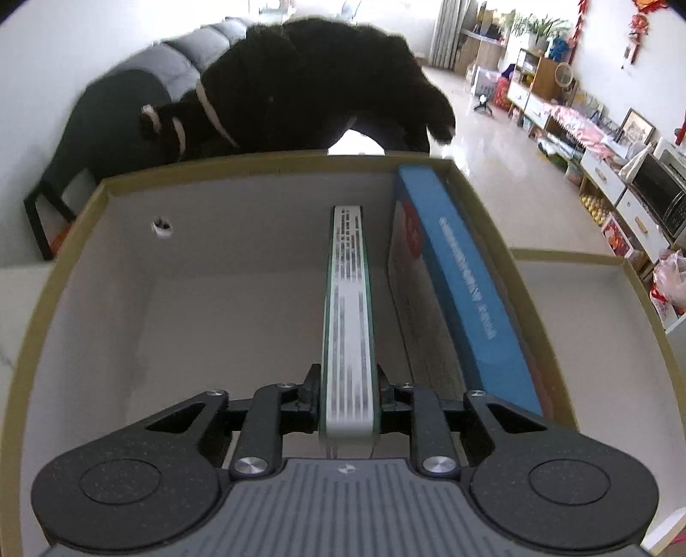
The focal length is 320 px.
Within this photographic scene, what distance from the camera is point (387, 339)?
206 millimetres

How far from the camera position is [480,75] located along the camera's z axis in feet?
7.928

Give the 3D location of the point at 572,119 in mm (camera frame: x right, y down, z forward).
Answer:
(1596, -1262, 1595)

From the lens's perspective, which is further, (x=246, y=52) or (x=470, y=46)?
(x=470, y=46)

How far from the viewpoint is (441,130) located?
2.094ft

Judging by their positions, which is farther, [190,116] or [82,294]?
[190,116]

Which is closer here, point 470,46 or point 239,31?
point 239,31

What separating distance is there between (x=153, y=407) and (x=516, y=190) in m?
1.991

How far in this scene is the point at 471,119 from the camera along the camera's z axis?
2.241m

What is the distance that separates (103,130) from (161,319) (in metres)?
0.800

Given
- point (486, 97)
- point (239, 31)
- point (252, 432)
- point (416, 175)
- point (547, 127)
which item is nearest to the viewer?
point (252, 432)

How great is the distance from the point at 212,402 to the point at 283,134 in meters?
0.627

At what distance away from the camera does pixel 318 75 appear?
0.520 m

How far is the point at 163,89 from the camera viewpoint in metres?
0.569

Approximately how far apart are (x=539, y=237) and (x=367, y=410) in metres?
1.676

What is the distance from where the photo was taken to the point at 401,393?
0.096m

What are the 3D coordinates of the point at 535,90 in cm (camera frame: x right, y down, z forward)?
(154.9, -170.5, 189.4)

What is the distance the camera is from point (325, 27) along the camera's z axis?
0.493m

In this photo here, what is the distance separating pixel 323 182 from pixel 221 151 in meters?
0.559

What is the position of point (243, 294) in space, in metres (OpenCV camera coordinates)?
(-0.070, -0.002, 0.210)

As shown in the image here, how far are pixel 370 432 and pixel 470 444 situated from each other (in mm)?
28

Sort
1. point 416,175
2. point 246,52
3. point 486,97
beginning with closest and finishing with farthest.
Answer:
point 416,175, point 246,52, point 486,97

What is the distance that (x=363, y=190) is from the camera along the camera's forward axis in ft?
0.546
